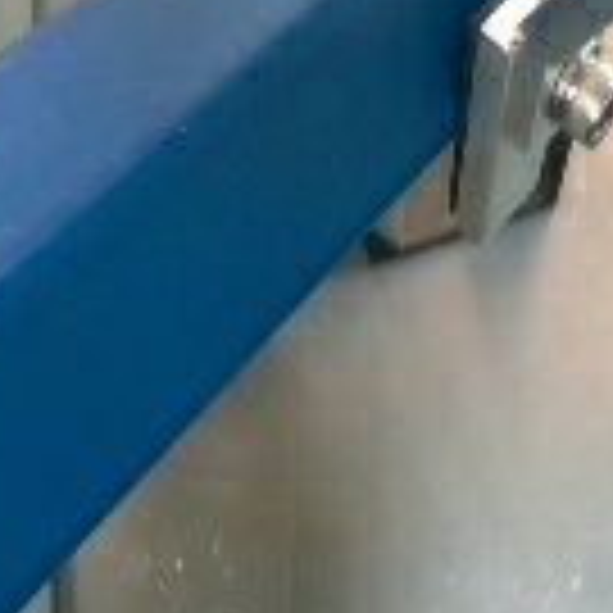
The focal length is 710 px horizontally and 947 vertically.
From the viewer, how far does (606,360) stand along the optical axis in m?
0.28

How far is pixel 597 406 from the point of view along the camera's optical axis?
273 millimetres

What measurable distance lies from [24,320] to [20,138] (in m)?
0.02

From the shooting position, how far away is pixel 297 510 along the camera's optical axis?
0.26 meters

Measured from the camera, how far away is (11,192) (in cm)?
8.1

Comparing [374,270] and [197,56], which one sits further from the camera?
[374,270]

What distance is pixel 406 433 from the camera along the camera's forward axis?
0.27m

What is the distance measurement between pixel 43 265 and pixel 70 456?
21 millimetres

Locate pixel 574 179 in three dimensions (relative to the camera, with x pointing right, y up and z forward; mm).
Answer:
(126, 45, 323)

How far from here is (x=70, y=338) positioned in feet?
0.28

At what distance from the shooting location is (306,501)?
26.5cm

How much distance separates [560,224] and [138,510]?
0.653 ft

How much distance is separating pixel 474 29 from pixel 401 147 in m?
0.02

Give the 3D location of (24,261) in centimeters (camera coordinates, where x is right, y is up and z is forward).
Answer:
(-3.0, 0.4, 7.8)

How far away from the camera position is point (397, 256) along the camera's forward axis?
0.31 meters

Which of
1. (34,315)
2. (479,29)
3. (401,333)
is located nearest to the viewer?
(34,315)

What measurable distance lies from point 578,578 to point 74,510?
20.3cm

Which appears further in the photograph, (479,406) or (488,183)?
(479,406)

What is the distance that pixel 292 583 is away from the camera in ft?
0.83

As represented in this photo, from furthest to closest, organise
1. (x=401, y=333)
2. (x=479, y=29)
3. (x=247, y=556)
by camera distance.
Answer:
1. (x=401, y=333)
2. (x=247, y=556)
3. (x=479, y=29)

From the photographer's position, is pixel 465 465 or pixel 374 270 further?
pixel 374 270

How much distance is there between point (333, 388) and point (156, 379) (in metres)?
0.19

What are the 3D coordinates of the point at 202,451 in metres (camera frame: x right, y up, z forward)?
(-0.039, -0.041, 0.275)
